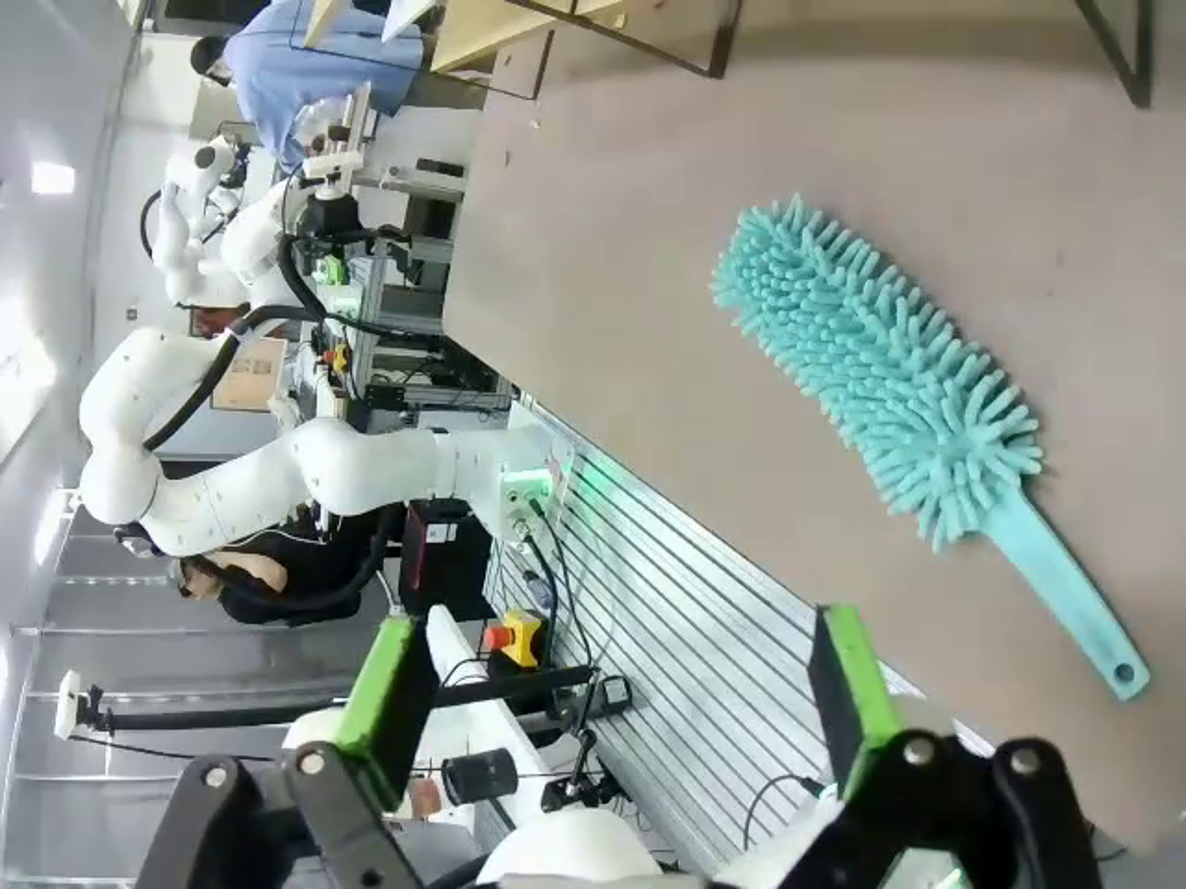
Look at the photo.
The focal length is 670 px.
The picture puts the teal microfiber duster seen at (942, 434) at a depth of 0.352 meters.
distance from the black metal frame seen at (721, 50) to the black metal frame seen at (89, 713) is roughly 0.872 meters
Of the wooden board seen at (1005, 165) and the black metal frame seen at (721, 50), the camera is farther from the black metal frame.
